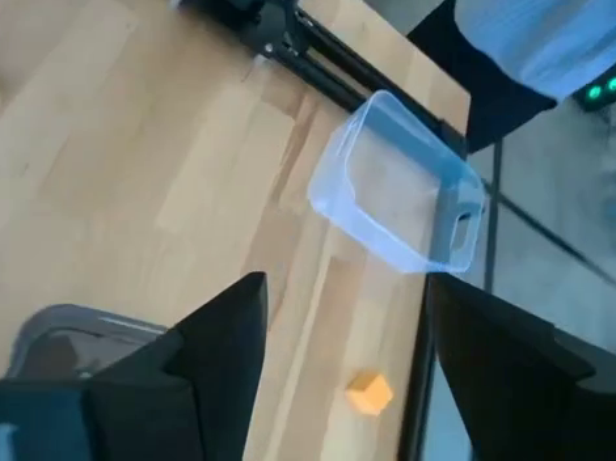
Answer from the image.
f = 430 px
> Give your best guess for how wide the orange block is. Answer in inches. Number only.
1.6
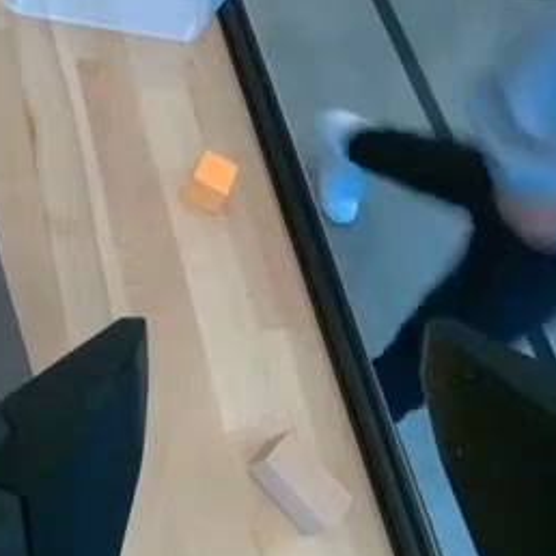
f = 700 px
> Give your best guess for how wide the tan wood-coloured block seen at (309, 494) is. Answer in inches. Number only.
1.4
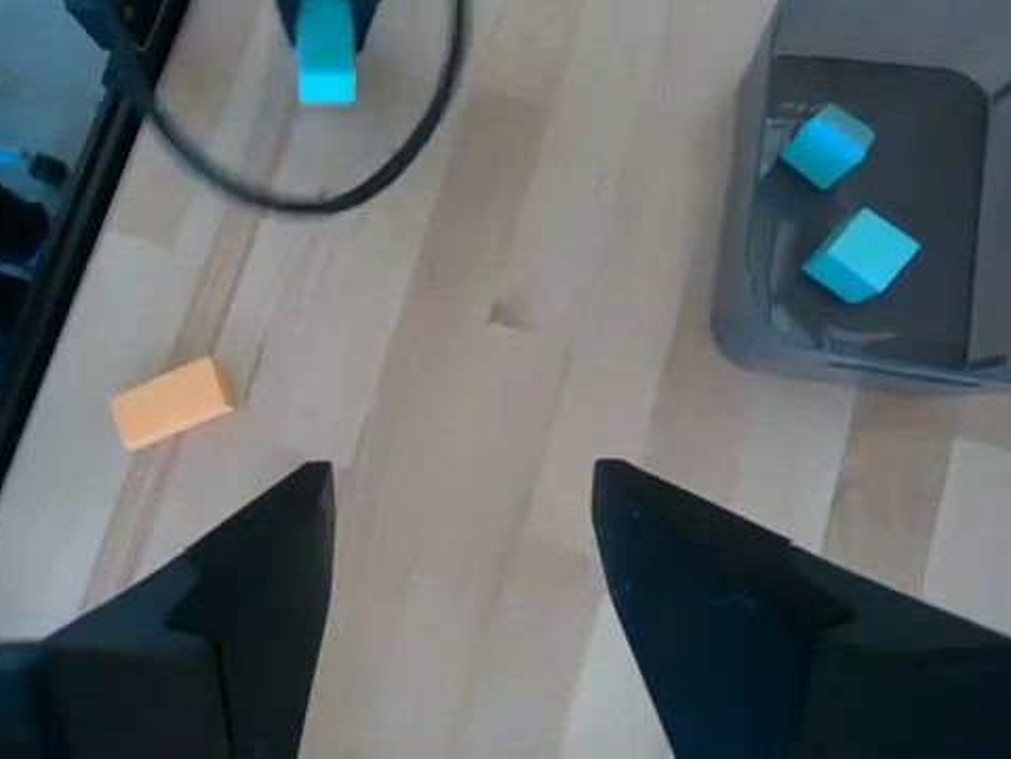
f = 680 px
> Give your best guess for how wide the small teal block seen at (866, 251) is. Answer in inches. Number only.
1.4
